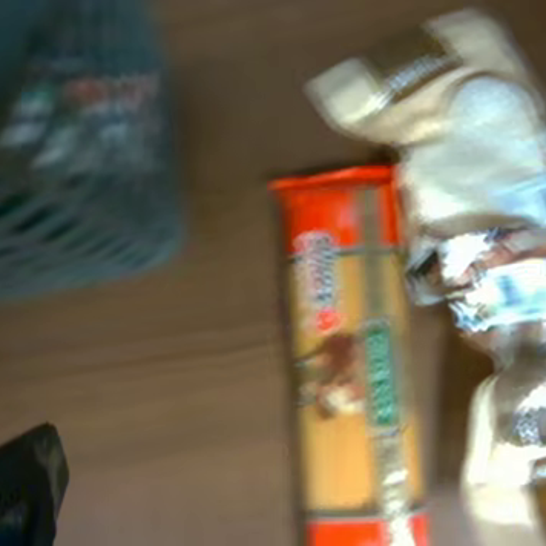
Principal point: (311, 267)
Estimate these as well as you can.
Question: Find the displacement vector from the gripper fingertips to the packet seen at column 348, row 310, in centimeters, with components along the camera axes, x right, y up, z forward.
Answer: 2.7, 0.5, 26.3

